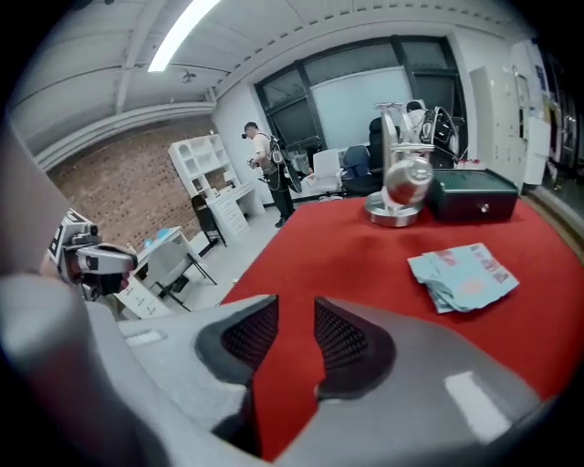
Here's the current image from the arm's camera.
Please tell me the depth of the point at <383, 307> as seen from the camera. I need it in feet. Leave out the unit. Answer: 0.5
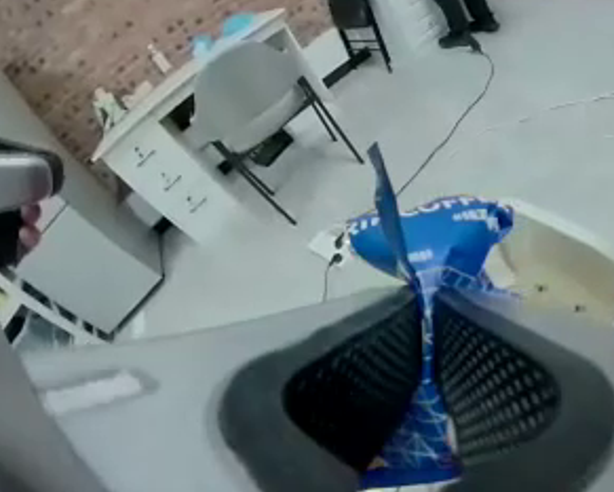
Please tell me the depth of the bin at <577, 273> as seen from the camera. I need it in feet. Leave out the unit. Answer: 0.9
